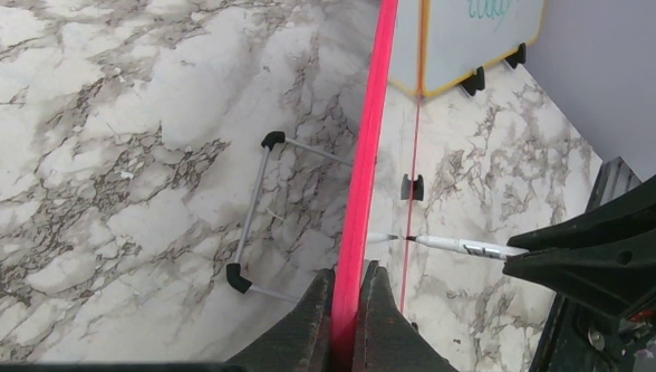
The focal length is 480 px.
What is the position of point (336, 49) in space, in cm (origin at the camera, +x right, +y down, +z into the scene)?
(1.1, -15.4, 56.0)

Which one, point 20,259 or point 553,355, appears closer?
point 20,259

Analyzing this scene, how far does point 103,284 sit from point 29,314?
44mm

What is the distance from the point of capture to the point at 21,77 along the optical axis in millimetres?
368

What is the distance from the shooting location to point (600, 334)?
0.553m

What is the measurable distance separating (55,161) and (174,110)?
102 millimetres

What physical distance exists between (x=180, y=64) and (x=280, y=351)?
1.317 ft

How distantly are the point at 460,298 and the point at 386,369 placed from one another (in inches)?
17.32

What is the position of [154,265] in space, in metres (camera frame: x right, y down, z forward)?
(-0.122, 0.057, 0.352)

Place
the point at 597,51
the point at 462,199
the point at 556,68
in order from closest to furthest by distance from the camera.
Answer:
the point at 462,199 < the point at 597,51 < the point at 556,68

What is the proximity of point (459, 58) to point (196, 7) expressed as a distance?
31.2cm

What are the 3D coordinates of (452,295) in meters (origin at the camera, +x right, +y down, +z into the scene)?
(0.129, 0.113, 0.482)

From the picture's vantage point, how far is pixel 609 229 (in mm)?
277

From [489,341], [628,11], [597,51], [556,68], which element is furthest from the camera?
[556,68]

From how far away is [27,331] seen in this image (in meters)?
0.298

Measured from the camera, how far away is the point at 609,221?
274 mm

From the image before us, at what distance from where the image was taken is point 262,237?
40.4cm

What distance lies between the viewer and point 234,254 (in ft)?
1.265

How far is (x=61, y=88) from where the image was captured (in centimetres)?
37.9

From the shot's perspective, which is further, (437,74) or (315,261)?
(437,74)

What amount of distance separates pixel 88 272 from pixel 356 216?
0.269 metres

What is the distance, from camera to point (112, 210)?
35.6 centimetres

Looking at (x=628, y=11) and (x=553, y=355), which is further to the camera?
(x=628, y=11)
